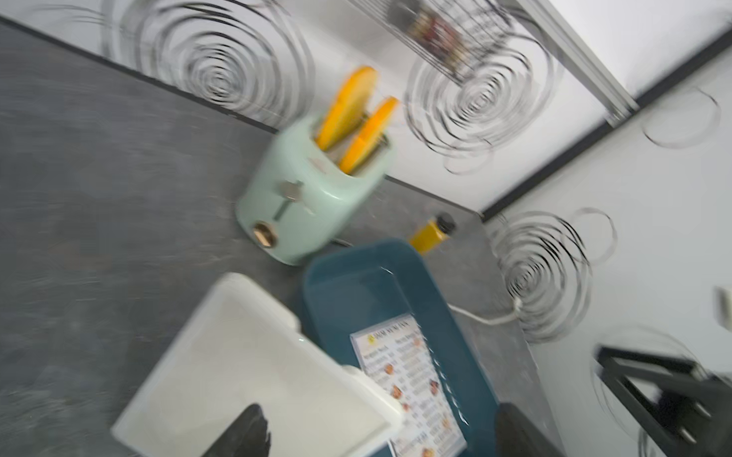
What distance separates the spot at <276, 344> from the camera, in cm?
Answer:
23.6 cm from the camera.
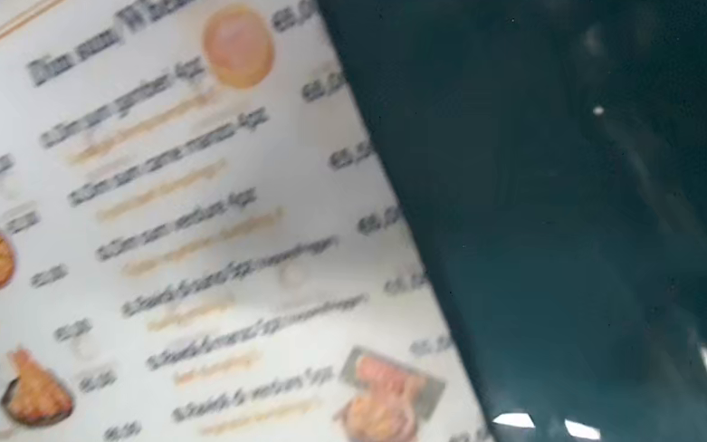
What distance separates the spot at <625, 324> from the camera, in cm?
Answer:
11.1 cm from the camera.
